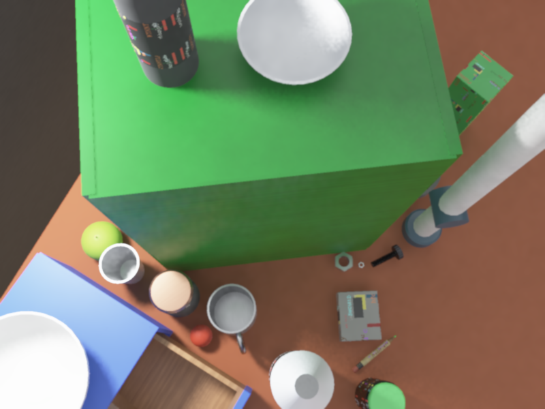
In this picture, how far from the camera is the box seen at (476, 88) (centimeters)? Return JSON. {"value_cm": 91.7}
Next, the distance between the box seen at (476, 88) and the bolt seen at (388, 256). (in centimeters) Return JSON. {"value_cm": 33.6}
Please estimate how far the ball seen at (201, 335) lies from pixel (128, 240). (in centimeters) Return JSON. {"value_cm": 23.7}
What is the depth value of the bolt seen at (388, 256) (centimeters)? Return JSON. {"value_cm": 102.8}
Looking at this photo, what's the depth of the mug seen at (232, 311) (centimeters)? Return JSON. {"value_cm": 101.0}
Looking at this photo, what's the depth of the ball seen at (201, 335) (centimeters)? Return JSON. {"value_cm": 96.4}
How far does pixel (418, 8) lie from the point of view of this shot (centimeters)? Return JSON. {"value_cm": 59.9}
